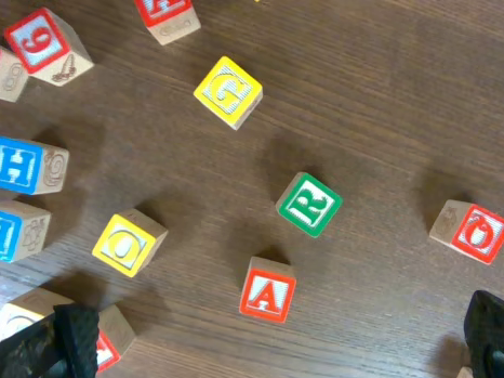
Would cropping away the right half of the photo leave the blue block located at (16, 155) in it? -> yes
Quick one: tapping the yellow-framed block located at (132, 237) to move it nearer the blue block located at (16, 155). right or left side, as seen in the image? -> right
